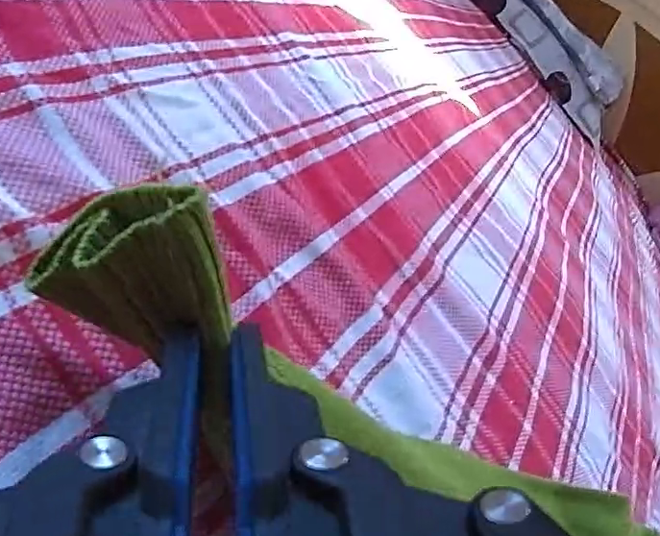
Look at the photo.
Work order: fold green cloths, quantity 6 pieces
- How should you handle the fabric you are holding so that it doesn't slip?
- Keep a firm, steady grip.
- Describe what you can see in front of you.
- My dark gripper jaws are pinching a folded piece of green fabric, and more green fabric lies behind the gripper. Below is a red and white plaid cloth with a bright patch of sunlight on it. A pale grey and white object sits at the far edge near the top right.
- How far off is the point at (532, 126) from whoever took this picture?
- It's 34 inches away.
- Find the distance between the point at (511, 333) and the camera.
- Approximately 15 inches.
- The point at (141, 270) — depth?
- Looks like 5 inches.
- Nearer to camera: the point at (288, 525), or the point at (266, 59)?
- That's the point at (288, 525).
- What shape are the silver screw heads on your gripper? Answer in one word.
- Round
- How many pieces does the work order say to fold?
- The work order says to fold 6 pieces.
